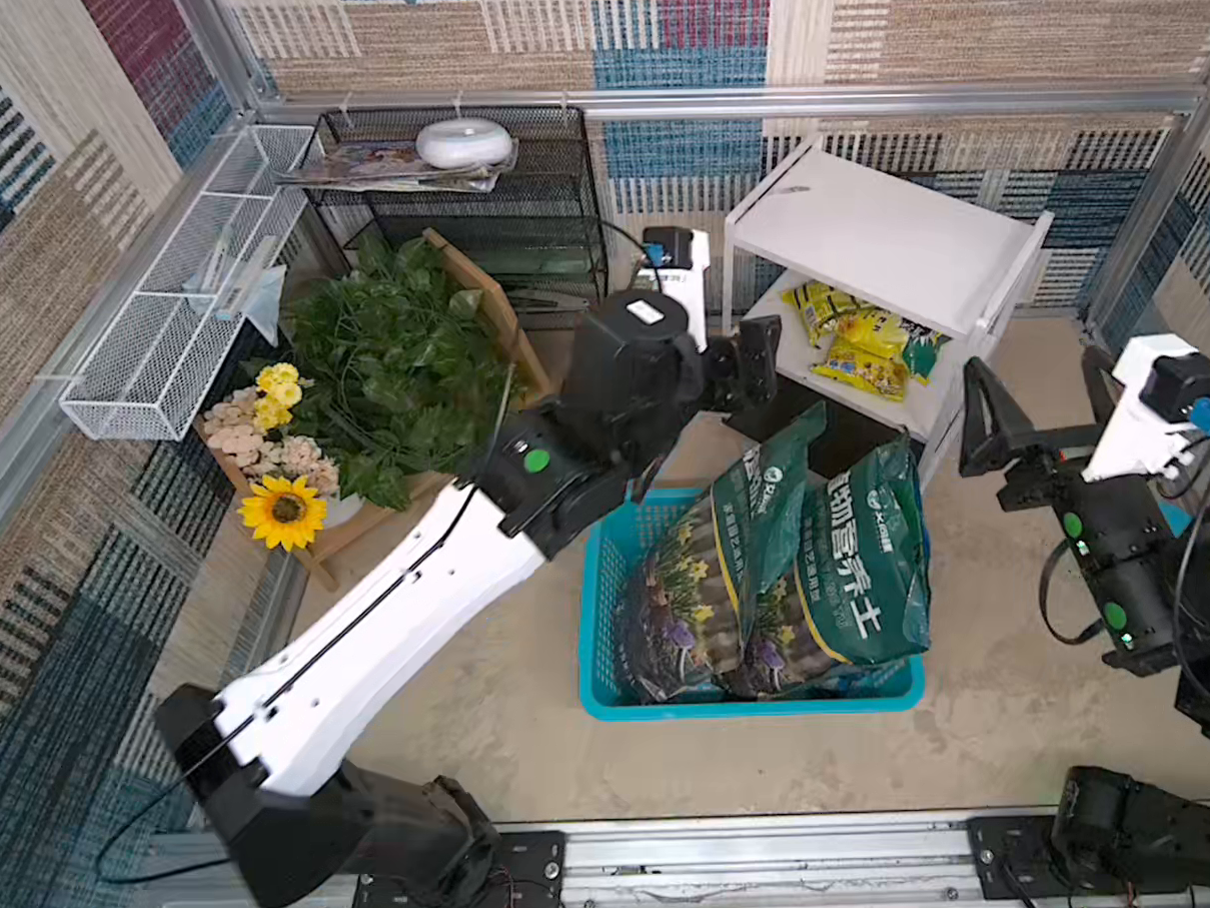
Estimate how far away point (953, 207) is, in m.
0.87
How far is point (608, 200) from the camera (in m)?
1.10
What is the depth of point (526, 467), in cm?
45.9
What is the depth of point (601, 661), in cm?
81.0
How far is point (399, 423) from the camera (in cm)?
87.1
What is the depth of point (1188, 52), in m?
0.93
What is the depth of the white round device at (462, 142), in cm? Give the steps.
Edges: (413, 142), (512, 142)
Actual size ≈ 11.5 cm
Size in the image = 512 − 413 = 99 px
Focal length ≈ 760 px
Depth = focal length × actual size / size in the image = 760 × 11.5 / 99 = 88.3 cm
